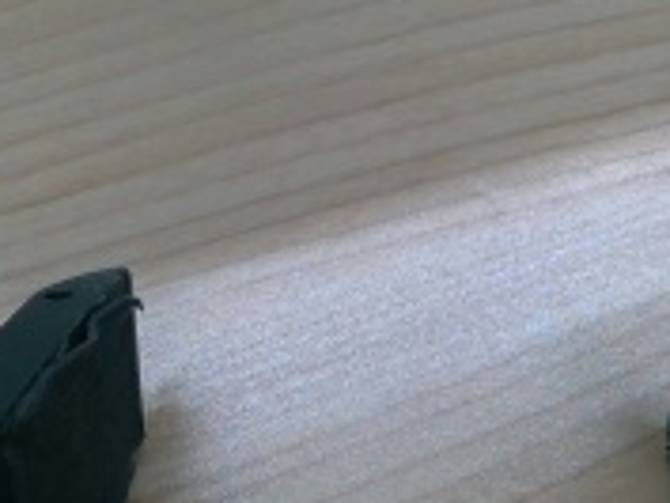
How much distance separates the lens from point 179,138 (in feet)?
0.424

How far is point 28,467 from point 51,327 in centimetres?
1.6

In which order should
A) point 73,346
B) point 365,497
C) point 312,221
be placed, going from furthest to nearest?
point 312,221, point 365,497, point 73,346

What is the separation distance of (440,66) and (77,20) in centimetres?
6.3

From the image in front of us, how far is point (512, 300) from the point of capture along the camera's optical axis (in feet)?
0.377

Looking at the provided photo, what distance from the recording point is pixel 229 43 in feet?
0.459

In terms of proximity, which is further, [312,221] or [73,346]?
[312,221]

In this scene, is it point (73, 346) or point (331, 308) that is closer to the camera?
point (73, 346)

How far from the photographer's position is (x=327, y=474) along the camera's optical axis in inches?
4.00

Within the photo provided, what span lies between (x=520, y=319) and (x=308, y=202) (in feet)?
0.116

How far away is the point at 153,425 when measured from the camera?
0.105 metres

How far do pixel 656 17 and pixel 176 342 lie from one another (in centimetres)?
10.0

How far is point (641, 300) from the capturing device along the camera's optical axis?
0.378 ft

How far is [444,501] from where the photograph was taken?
100mm

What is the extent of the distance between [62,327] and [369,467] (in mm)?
45

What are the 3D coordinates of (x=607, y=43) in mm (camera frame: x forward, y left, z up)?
(141, -46, 35)

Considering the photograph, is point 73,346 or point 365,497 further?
point 365,497

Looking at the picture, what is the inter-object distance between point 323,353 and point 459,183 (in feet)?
0.115

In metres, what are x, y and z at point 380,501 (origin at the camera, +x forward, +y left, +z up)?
(0.100, -0.006, -0.031)

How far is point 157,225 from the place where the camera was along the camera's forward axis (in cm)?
12.1

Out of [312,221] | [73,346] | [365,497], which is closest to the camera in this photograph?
[73,346]

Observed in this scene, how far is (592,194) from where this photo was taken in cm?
12.5

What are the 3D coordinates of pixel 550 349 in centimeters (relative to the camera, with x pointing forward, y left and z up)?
(11.1, -2.9, -1.3)
